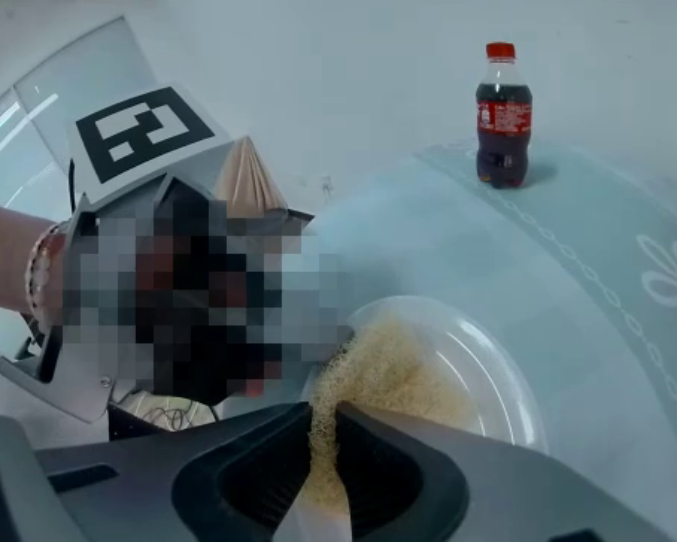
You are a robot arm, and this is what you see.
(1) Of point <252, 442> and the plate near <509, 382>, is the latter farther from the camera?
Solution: yes
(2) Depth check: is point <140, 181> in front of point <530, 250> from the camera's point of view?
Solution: yes
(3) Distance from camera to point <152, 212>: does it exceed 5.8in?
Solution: no
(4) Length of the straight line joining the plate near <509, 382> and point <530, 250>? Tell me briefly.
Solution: Around 5.2in, point to point.
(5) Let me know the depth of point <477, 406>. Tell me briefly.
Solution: 4.3in, roughly.
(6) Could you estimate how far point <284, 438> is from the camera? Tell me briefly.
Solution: It's 2.9in away.
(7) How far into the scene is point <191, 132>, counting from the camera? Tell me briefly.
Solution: About 3.2in.
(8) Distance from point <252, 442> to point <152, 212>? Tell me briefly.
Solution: Somewhere around 3.5in.
